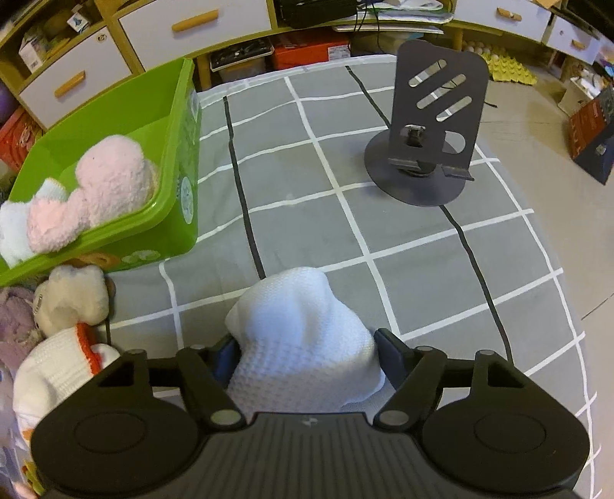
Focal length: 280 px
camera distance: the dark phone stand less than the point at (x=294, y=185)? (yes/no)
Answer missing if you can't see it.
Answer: yes
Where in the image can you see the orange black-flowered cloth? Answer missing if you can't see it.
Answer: missing
